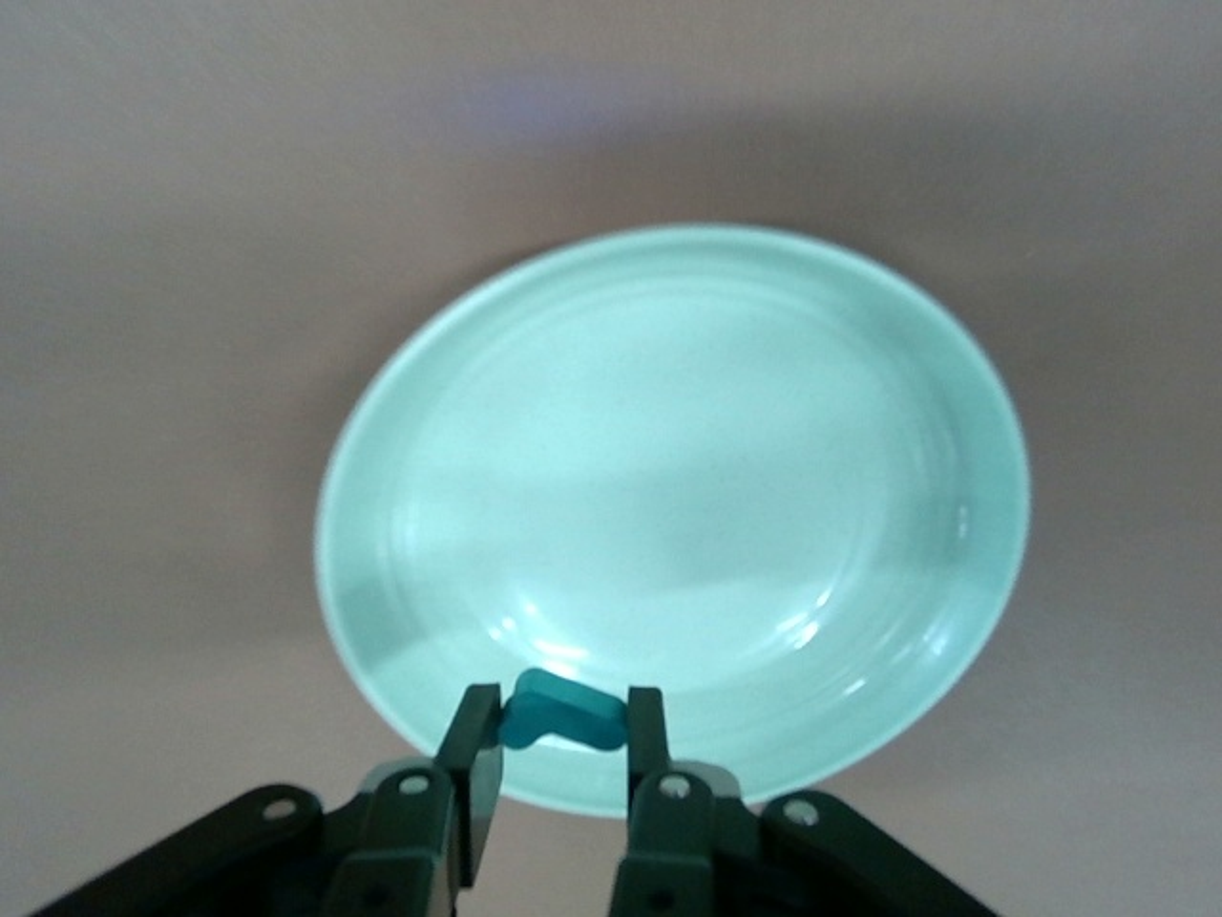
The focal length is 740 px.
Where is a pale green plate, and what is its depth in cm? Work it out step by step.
Pixel: (707, 463)
Edge pixels: (334, 453), (1022, 551)
Span in pixels = sqrt((1022 - 334)^2 + (551 - 453)^2) = 695 px
Physical span: about 18.8 cm
Depth = focal length * physical span / span in pixels = 740 * 18.8 / 695 = 20.0 cm
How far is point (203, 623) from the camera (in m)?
0.237
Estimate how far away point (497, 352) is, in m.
0.190
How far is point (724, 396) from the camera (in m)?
0.205
